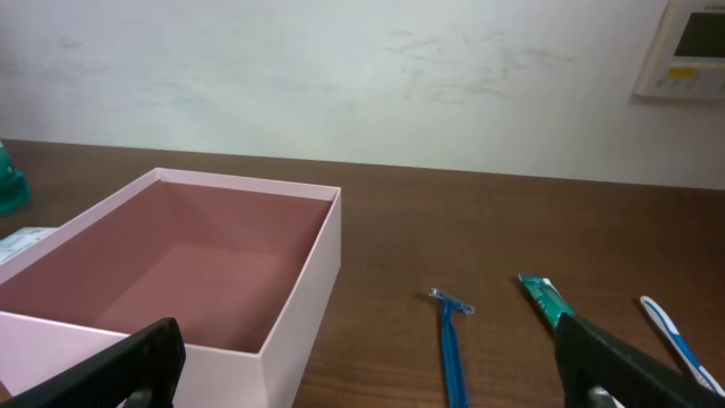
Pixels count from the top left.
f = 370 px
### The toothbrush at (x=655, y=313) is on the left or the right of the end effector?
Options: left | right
right

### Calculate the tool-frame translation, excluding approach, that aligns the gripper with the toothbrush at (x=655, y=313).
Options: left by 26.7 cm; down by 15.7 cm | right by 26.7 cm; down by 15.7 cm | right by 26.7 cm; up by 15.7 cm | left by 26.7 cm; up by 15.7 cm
right by 26.7 cm; down by 15.7 cm

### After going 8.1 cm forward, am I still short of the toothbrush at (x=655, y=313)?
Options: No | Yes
Yes

